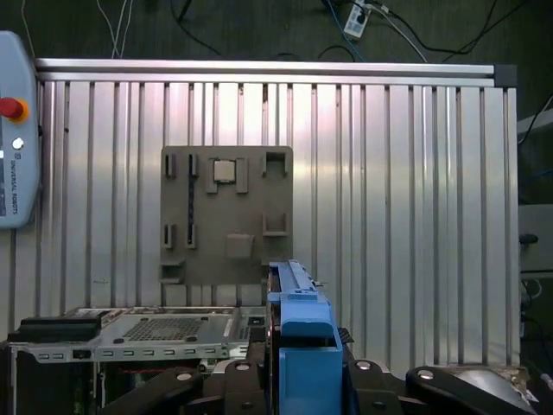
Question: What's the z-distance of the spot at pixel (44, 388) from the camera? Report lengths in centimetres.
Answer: 44.2

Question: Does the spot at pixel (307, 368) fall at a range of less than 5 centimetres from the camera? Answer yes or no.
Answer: No.

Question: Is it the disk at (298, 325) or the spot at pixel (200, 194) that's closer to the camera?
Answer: disk at (298, 325)

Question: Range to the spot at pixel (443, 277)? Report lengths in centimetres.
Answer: 55.4

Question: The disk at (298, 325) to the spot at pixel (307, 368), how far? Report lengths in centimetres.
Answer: 1.4

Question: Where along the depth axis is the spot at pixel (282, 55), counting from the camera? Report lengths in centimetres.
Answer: 141.3

